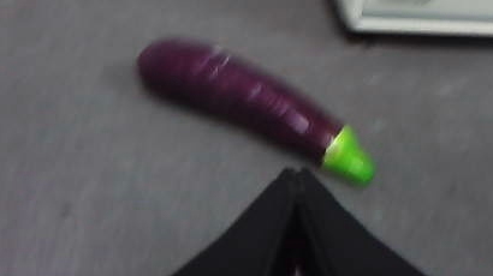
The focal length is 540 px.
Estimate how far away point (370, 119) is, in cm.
37.7
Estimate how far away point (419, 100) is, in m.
0.401
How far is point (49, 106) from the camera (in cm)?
35.5
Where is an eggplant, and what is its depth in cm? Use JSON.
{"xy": [196, 75], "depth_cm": 34.3}
